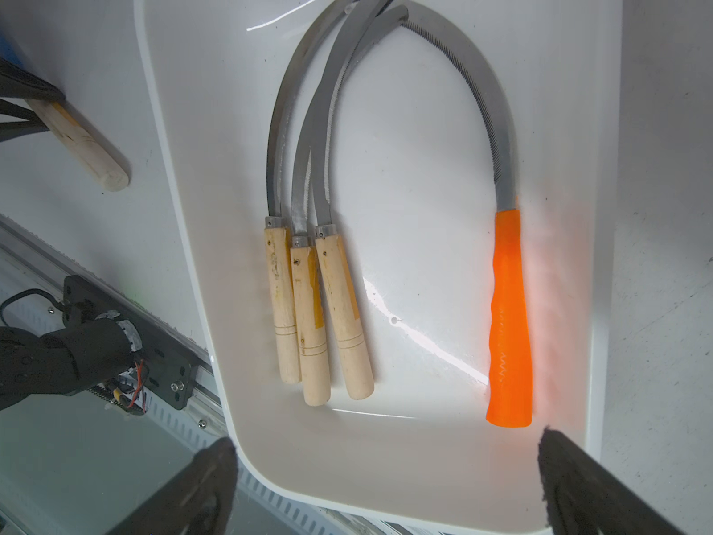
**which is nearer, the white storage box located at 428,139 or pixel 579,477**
pixel 579,477

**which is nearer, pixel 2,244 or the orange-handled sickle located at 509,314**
orange-handled sickle located at 509,314

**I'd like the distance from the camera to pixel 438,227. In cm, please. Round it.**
21

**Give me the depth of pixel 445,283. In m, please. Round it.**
0.22

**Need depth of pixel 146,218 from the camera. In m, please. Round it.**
0.30

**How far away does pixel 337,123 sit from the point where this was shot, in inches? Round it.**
9

